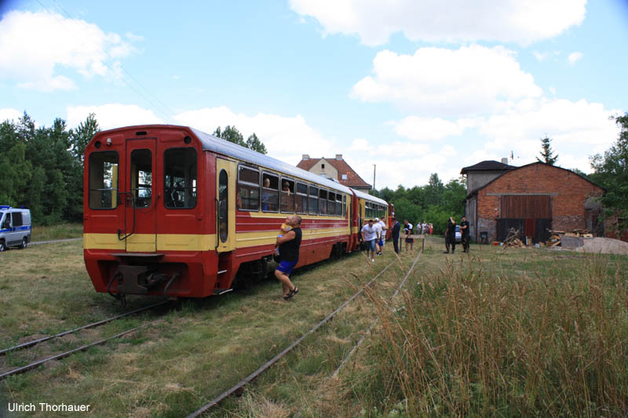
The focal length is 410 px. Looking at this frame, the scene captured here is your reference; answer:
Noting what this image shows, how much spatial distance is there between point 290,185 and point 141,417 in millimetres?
7845

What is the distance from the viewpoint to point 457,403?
113 inches

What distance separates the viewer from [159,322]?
21.4ft

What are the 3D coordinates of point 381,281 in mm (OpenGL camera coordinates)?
(1695, -1802, -10336)

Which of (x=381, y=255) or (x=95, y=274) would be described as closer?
(x=95, y=274)

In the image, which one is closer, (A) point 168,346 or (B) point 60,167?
(A) point 168,346

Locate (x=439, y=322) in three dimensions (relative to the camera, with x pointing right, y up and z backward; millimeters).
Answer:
(1235, -1123, -4086)

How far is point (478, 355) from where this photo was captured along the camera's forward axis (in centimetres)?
329

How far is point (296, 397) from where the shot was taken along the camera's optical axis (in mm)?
3771

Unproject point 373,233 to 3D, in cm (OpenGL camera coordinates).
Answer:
(210, -86, -1470)

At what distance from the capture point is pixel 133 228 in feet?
23.1

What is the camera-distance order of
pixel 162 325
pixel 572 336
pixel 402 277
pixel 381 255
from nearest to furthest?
pixel 572 336, pixel 162 325, pixel 402 277, pixel 381 255

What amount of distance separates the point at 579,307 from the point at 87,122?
70732 mm

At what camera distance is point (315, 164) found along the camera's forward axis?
69.5m

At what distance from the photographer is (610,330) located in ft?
10.9

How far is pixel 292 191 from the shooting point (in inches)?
431

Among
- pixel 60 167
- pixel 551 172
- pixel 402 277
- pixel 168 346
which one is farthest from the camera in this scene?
pixel 60 167

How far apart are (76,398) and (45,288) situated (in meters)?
6.42

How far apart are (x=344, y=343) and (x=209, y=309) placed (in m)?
3.18

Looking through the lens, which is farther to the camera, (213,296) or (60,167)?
(60,167)

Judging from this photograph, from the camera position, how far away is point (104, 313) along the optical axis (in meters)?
7.18

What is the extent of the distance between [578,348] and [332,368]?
2264mm

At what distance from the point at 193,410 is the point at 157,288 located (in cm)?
380
